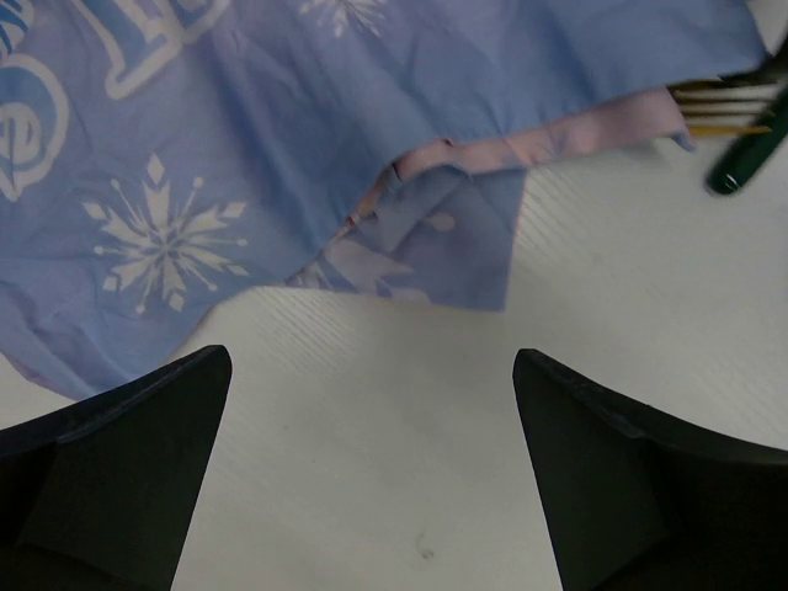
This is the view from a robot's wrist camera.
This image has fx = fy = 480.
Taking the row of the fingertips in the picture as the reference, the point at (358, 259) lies above it.
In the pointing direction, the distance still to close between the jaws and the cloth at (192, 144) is 124 millimeters.
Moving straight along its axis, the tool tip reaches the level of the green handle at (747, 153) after 103 millimeters.
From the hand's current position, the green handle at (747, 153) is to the right.
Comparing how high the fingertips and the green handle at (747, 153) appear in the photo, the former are lower.
